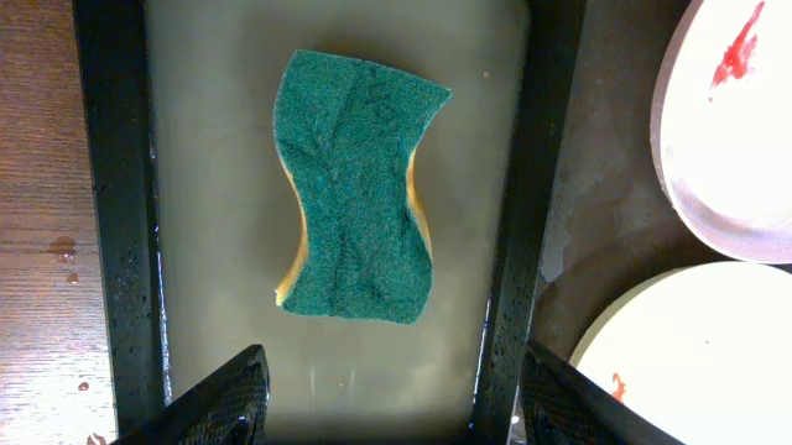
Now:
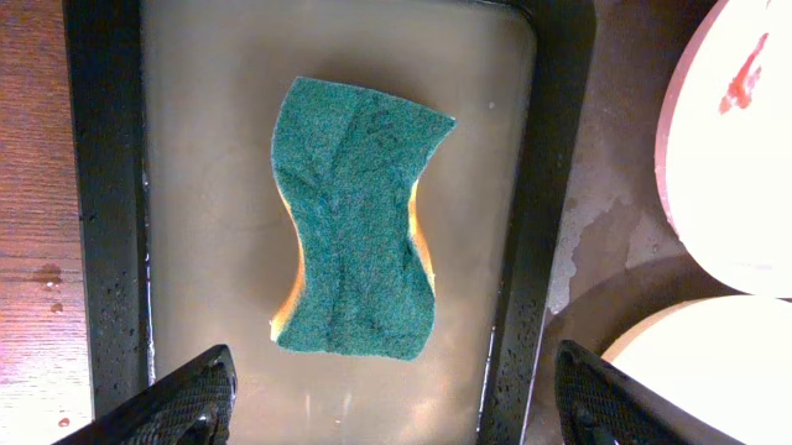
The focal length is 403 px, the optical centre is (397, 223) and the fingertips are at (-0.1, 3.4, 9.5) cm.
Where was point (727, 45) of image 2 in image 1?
[723, 13]
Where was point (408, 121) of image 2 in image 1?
[405, 92]
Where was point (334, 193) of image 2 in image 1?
[335, 163]
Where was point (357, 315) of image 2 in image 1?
[357, 281]
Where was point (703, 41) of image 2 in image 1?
[699, 10]
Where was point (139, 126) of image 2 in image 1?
[145, 100]
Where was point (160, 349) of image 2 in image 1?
[171, 315]
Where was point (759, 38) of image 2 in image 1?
[755, 7]
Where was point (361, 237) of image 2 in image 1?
[361, 206]
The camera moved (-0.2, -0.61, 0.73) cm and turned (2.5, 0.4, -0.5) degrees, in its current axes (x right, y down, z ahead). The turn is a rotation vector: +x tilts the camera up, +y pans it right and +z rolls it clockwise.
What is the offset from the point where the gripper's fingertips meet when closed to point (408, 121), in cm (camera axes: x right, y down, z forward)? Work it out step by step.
Same point in image 1: (405, 92)
Lens distortion: small
Corrected for the turn = (405, 92) rotated by (-2.5, -0.4, 0.5) degrees = (403, 111)
Disparity in y = 111 - 121 = -10 px
Pixels from centre = 111 - 223 = -112 px
Depth = (focal length × move down - pixels from centre × move ahead) / disparity = (403 × (-0.61) - (-112) × 0.73) / (-10) = (-245.83 - (-81.76)) / (-10) = -164.07 / (-10) = 16.4 cm
Right of the camera = (x - centre x) × depth / focal length = (408 - 397) × 16.4 / 403 = 0.4 cm
Down from the camera = (y - centre y) × depth / focal length = (121 - 223) × 16.4 / 403 = -4.2 cm
From the fingertips = (right, down, depth) - fingertips = (0.4, -4.2, 16.4) - (-0.1, 3.4, 9.5) = (0.5, -7.6, 6.9) cm
Between the fingers? no
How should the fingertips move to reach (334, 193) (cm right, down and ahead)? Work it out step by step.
Same point in image 1: (335, 163)
Lens distortion: small
Corrected for the turn = (335, 163) rotated by (-2.5, -0.4, 0.5) degrees = (333, 180)
Disparity in y = 180 - 193 = -13 px
Pixels from centre = 180 - 223 = -43 px
Depth = (focal length × move down - pixels from centre × move ahead) / disparity = (403 × (-0.61) - (-43) × 0.73) / (-13) = (-245.83 - (-31.39)) / (-13) = -214.44 / (-13) = 16.5 cm
Right of the camera = (x - centre x) × depth / focal length = (334 - 397) × 16.5 / 403 = -2.6 cm
Down from the camera = (y - centre y) × depth / focal length = (193 - 223) × 16.5 / 403 = -1.2 cm
From the fingertips = (right, down, depth) - fingertips = (-2.6, -1.2, 16.5) - (-0.1, 3.4, 9.5) = (-2.5, -4.6, 7.0) cm
Between the fingers? no
